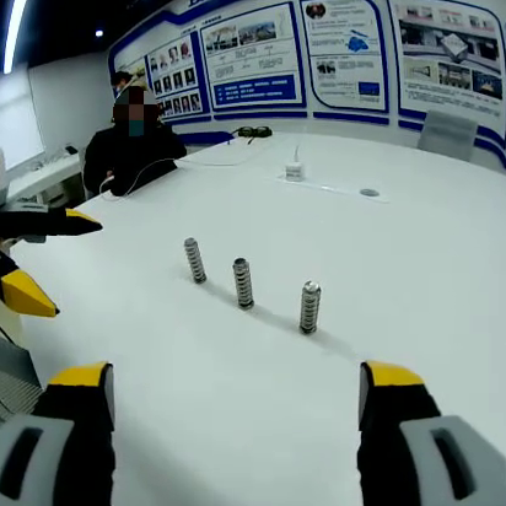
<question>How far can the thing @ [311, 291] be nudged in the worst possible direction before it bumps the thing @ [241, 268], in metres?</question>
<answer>0.058 m.</answer>
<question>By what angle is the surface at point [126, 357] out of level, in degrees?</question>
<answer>0 degrees.</answer>
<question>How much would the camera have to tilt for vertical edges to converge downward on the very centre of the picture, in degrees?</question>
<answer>55 degrees.</answer>
